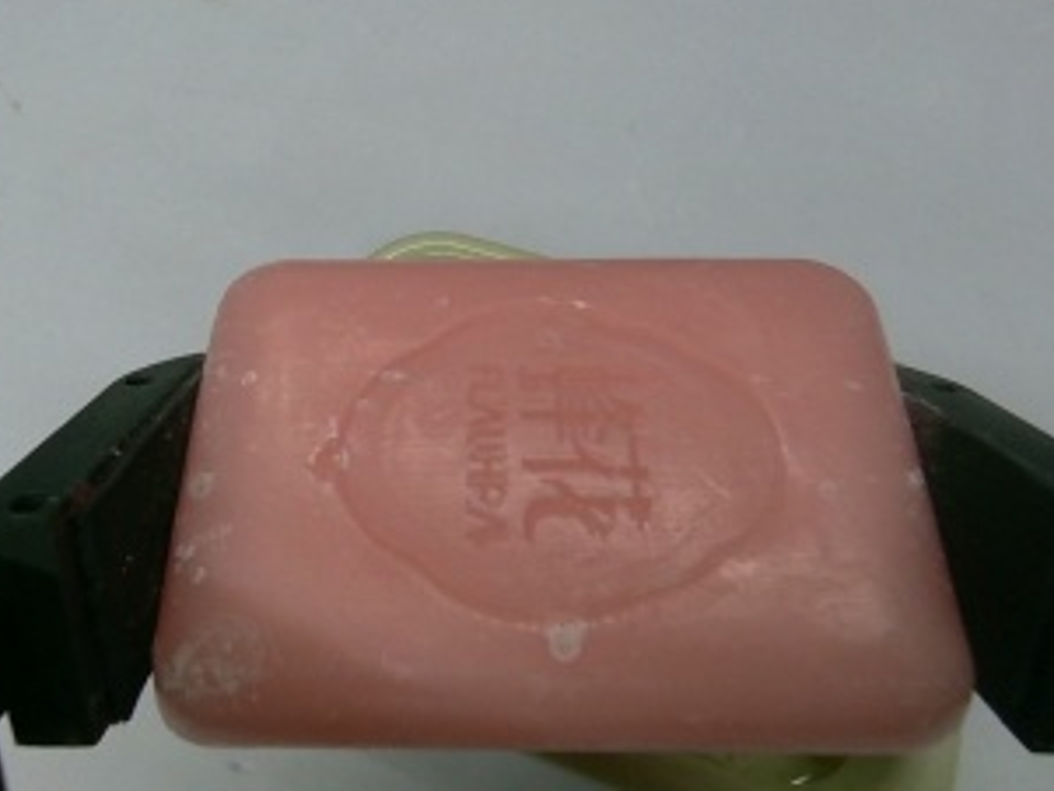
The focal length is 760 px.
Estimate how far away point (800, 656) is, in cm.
6.7
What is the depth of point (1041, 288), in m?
0.176
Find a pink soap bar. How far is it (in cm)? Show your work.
Pixel: (555, 533)
Endpoints: (182, 499), (928, 509)
Span in the image = √((928 - 182)² + (509 - 499)²) = 746 px
True span ≈ 7.4 cm
Distance = focal length × true span / span in the image = 760 × 7.4 / 746 = 7.5 cm
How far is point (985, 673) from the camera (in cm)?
7.2
